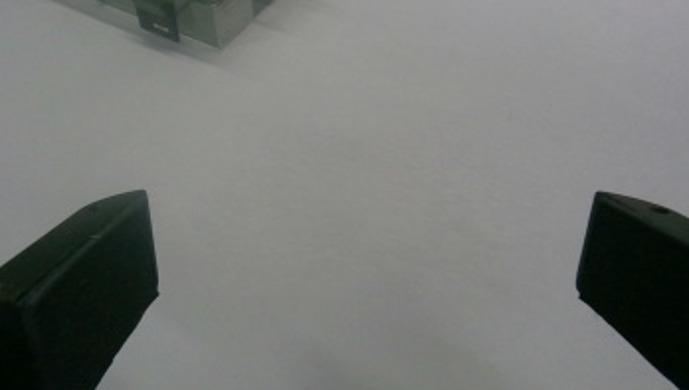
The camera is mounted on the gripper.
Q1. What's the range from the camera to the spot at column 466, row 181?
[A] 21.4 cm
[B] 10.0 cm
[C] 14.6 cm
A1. A

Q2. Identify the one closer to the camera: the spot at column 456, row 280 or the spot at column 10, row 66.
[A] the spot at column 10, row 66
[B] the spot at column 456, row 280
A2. B

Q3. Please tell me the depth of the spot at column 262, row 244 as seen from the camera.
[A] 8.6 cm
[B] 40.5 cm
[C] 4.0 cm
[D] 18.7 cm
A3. D

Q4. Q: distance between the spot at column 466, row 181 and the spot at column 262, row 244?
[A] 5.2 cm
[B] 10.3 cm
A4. B

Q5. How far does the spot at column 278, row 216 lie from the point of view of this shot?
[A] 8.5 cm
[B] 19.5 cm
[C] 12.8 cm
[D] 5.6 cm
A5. B

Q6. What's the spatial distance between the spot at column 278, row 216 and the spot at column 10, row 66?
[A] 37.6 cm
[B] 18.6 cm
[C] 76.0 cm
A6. B

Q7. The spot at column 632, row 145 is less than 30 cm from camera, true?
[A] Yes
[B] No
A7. A

